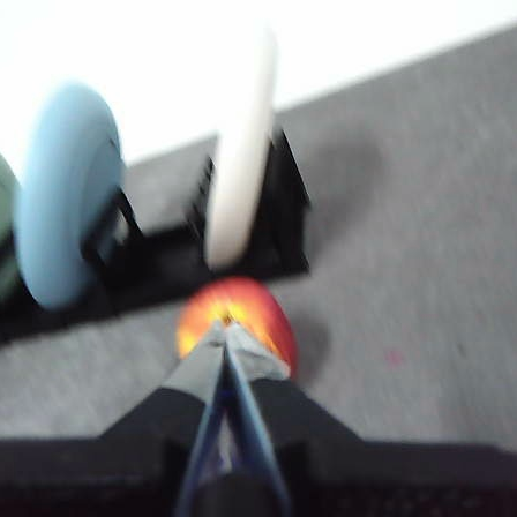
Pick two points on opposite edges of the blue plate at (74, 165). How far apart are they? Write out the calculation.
True size ~ 18.5 cm
Edges: (38, 302), (94, 91)
Size in the image = sqrt((94 - 38)**2 + (302 - 91)**2) = 218 px
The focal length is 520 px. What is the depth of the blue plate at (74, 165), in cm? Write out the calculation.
Depth = focal length * true size / size in the image = 520 * 18.5 / 218 = 44.1 cm
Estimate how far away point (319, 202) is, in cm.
50.3
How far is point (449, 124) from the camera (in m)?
0.530
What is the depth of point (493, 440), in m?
0.248
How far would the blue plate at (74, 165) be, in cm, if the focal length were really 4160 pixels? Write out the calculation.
Depth = focal length * true size / size in the image = 4160 * 18.5 / 218 = 353.0 cm
